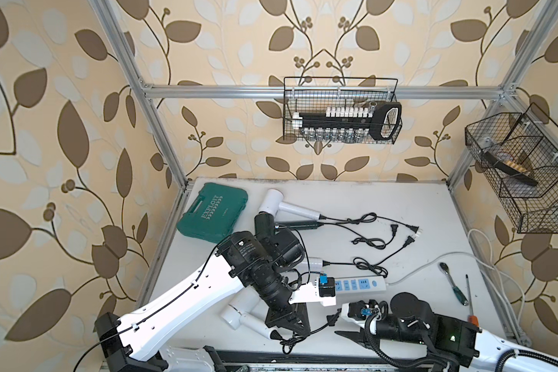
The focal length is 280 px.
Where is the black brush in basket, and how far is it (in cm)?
(522, 175), 76.1 cm
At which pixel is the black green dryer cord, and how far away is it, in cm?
(374, 242), 103.2 cm
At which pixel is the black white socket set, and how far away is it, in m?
(379, 120), 0.848 m
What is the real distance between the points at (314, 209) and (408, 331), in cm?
62.9
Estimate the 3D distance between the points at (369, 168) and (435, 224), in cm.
34.6
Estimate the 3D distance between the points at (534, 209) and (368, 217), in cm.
54.5
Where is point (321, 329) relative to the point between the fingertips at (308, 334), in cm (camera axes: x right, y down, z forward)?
2.8, -0.8, 0.7
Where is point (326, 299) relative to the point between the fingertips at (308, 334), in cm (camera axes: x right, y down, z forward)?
3.3, -9.1, -5.3
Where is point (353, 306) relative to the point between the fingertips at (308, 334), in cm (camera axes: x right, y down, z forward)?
9.4, -6.3, -0.9
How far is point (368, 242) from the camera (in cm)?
102.9
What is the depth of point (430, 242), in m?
1.035
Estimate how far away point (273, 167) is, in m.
1.213
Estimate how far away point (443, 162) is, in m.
1.175
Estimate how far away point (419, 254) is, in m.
1.002
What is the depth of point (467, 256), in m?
1.003
